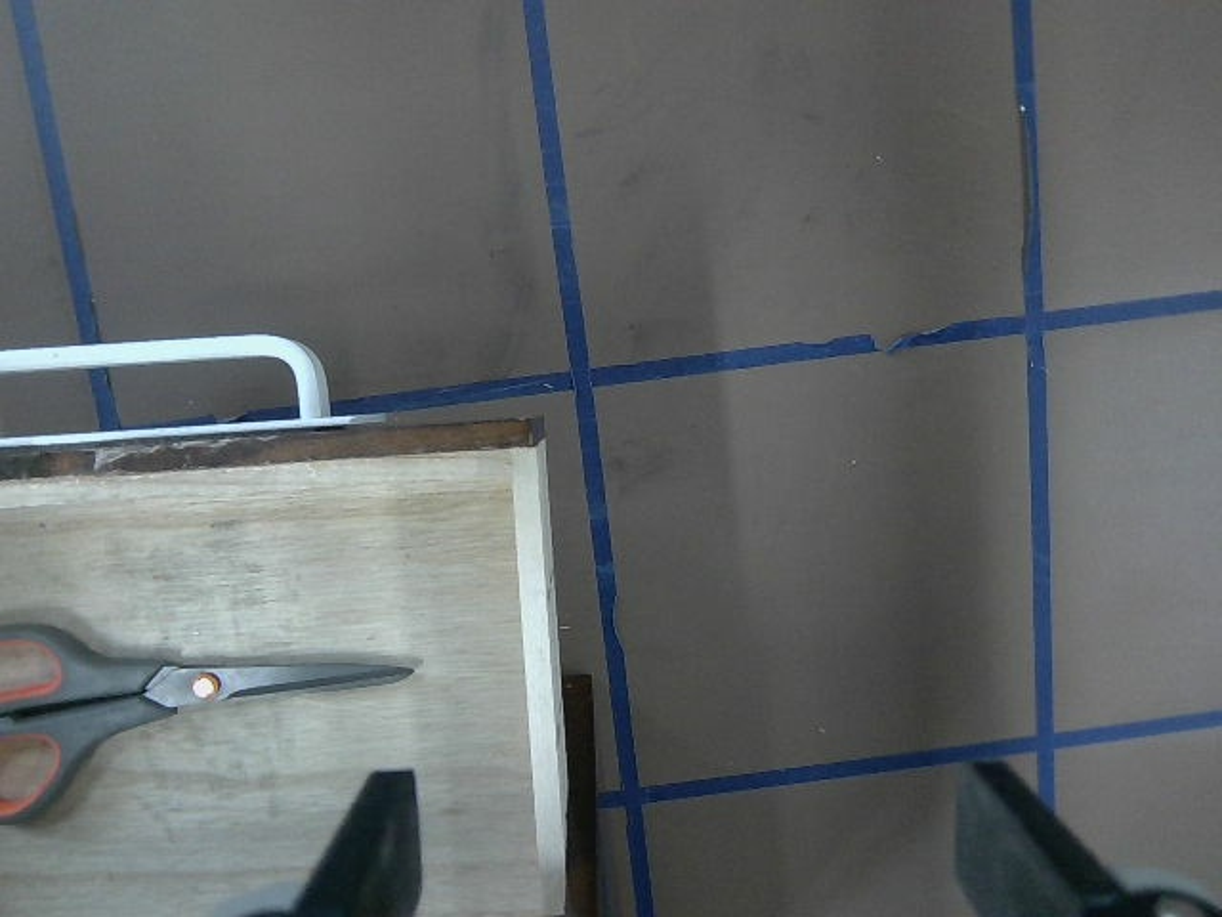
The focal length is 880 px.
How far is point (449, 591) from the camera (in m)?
0.349
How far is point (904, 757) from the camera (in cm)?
50.4
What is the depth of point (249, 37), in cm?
42.3
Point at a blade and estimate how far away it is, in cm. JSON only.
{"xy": [180, 686], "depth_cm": 34.6}
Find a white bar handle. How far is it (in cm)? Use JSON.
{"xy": [302, 362], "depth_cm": 30.9}
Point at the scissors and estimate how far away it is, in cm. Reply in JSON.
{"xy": [69, 696], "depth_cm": 34.1}
